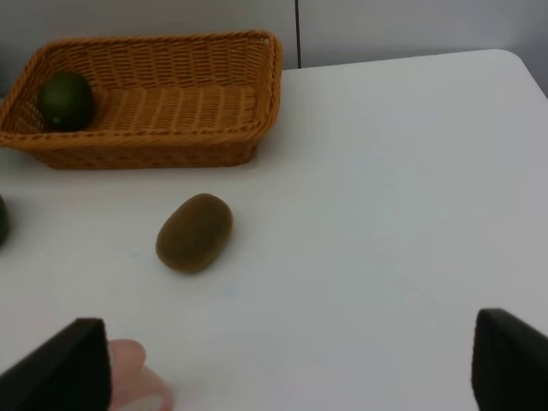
What's the offset between my fingertips and the pink bottle located at (138, 377), per axis of my own frame?
[a] left by 8.8 cm, then up by 16.3 cm, then forward by 17.9 cm
[b] left by 8.8 cm, then down by 16.3 cm, then forward by 17.9 cm
[c] right by 8.8 cm, then down by 16.3 cm, then forward by 17.9 cm
[d] right by 8.8 cm, then up by 16.3 cm, then forward by 17.9 cm
=> [b]
Quick one: lateral offset from the jaws to the brown kiwi located at (193, 232)?
[a] right by 6.5 cm
[b] left by 6.5 cm
=> [b]
what is distance of the brown kiwi located at (193, 232) to the camera
[a] 45.5 cm
[b] 68.9 cm
=> [a]
